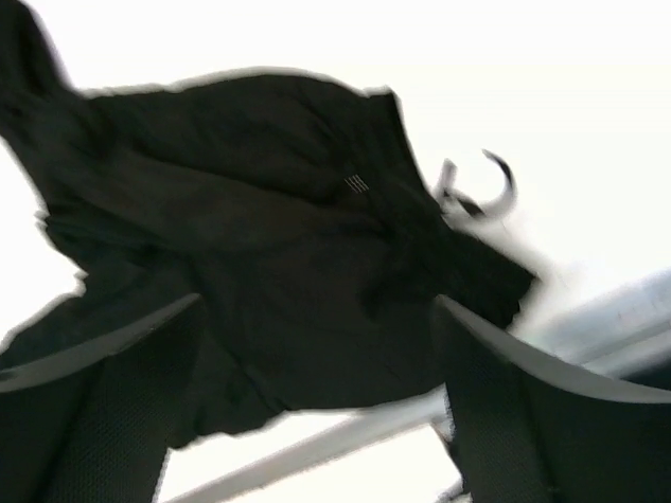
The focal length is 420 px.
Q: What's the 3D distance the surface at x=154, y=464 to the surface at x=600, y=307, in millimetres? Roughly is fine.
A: That's roughly 321 mm.
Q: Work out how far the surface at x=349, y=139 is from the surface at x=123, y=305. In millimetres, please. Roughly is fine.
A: About 334 mm.
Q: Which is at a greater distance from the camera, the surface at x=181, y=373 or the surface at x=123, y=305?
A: The farther one is the surface at x=123, y=305.
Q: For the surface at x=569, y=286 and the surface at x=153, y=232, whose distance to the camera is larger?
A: The surface at x=153, y=232 is more distant.
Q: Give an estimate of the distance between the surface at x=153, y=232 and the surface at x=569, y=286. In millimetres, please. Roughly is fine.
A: I'd say 380 mm.
